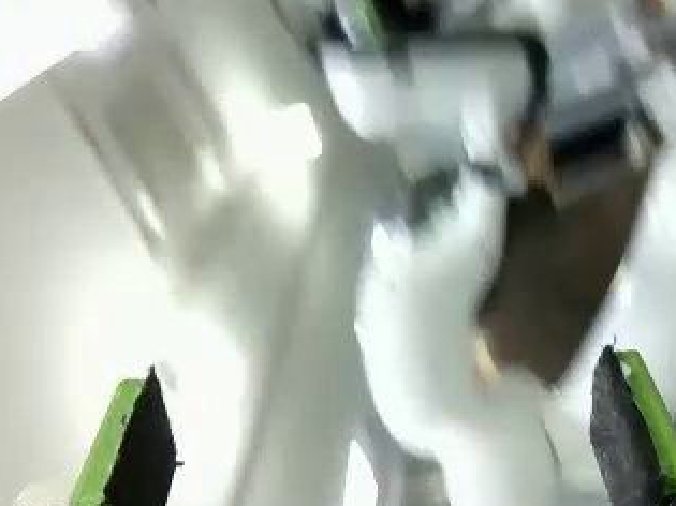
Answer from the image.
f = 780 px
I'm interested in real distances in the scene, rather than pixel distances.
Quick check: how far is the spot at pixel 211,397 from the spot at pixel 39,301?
0.82m
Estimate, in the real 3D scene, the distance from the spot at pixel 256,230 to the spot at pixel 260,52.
1.25m
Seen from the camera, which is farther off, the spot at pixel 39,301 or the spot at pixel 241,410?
the spot at pixel 241,410
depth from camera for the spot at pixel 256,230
3.43m
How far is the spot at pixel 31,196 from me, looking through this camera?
2.15m
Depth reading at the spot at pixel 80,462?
1.97m
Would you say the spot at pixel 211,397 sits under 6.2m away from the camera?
yep
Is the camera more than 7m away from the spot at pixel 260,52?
nope
